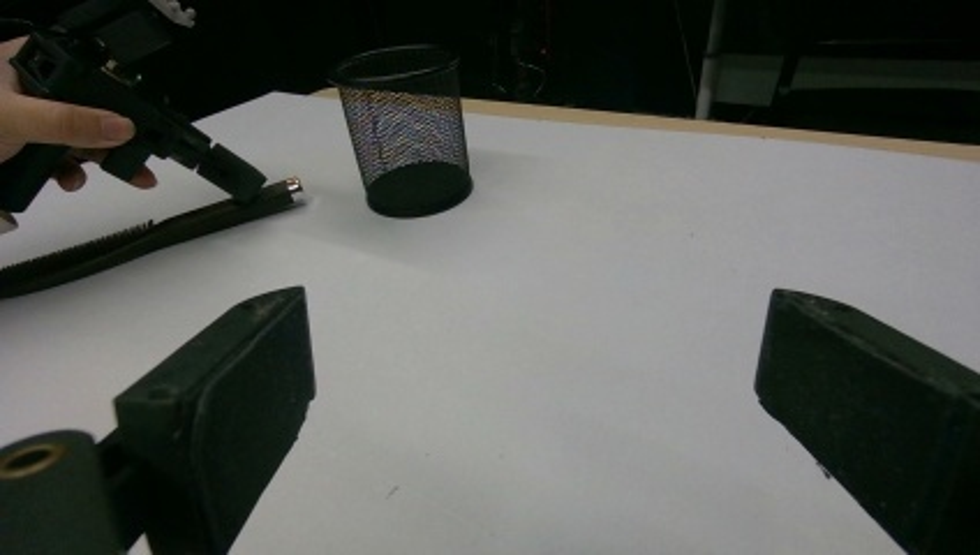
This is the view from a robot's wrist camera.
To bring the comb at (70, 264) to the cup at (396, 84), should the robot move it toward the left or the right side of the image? right
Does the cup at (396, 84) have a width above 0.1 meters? no
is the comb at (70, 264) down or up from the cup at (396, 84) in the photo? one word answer down
